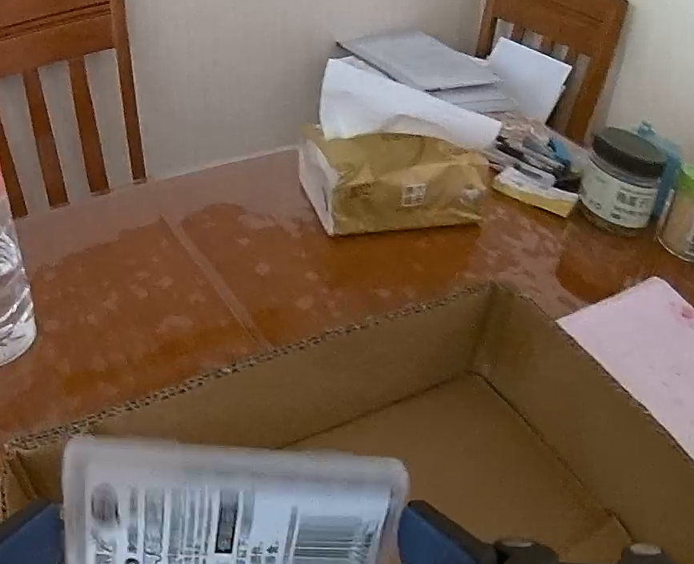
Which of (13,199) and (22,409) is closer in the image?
(22,409)

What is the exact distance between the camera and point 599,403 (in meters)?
0.254

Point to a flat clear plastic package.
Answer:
(228, 534)

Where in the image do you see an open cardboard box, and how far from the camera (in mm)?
(241, 372), 237 mm

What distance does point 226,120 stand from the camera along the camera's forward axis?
1229 mm

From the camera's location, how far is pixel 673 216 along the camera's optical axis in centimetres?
48.9

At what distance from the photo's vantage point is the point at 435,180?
0.446 metres

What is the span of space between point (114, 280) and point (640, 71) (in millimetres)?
1175

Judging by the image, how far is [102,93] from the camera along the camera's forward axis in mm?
990

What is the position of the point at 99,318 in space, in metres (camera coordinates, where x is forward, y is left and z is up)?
(0.359, 0.158, -0.021)

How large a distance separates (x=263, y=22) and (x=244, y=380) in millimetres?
1094

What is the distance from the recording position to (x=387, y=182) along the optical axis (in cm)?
43.4

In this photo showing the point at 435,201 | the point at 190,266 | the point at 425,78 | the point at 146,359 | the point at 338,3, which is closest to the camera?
the point at 146,359

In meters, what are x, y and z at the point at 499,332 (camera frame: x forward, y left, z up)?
(0.308, -0.081, -0.024)

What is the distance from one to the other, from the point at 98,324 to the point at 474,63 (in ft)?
3.564

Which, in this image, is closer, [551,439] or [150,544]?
[150,544]

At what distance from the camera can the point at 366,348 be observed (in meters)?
0.270

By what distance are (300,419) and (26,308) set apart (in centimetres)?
18.4

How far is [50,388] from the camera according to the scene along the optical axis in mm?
308
